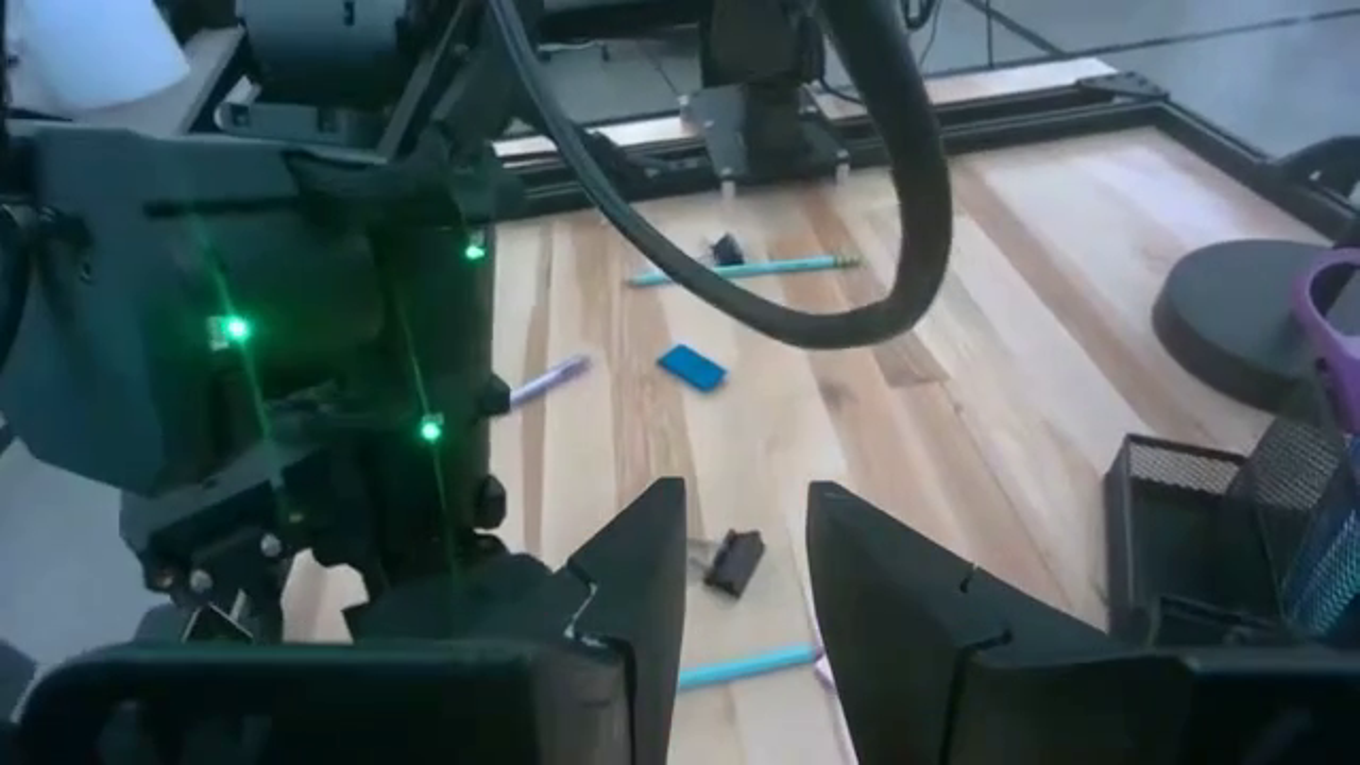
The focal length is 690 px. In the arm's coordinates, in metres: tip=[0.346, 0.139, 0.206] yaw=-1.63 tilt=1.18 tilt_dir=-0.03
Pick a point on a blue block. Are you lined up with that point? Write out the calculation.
Blue block: at (683, 362)
Where the gripper would land if lowered vertically: below the picture
Error right in the picture ≈ -0.028 m
Error up in the picture ≈ 0.285 m
Picture right, in the arm's axes = (cos(yaw), sin(yaw)) = (cos(-1.63), sin(-1.63)) = (-0.059, -0.998)
Picture up, in the arm's axes = (-sin(yaw), cos(yaw)) = (0.998, -0.059)
Move = error right × picture right + error up × picture up = -0.028 × (-0.059, -0.998) + 0.285 × (0.998, -0.059) = (0.286, 0.011) m
Goal = tip + move = (0.346, 0.139) + (0.286, 0.011) = (0.632, 0.150) m
Length of the move = √(0.286² + 0.011²) = 0.286 m
Lined up (within 0.02 m)? 0.286 ≥ 0.02, so no
